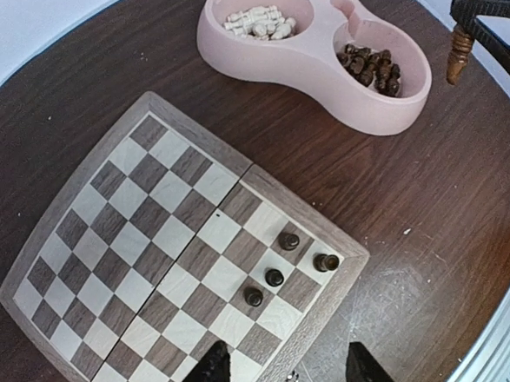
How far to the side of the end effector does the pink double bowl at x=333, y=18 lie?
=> Right by 52 mm
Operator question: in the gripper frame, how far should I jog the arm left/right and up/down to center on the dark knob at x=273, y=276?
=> Left by 14 mm, then down by 72 mm
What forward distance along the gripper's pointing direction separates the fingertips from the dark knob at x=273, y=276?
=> 137 mm
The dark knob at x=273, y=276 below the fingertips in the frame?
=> No
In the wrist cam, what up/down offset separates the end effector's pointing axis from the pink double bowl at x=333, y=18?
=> Up by 167 mm
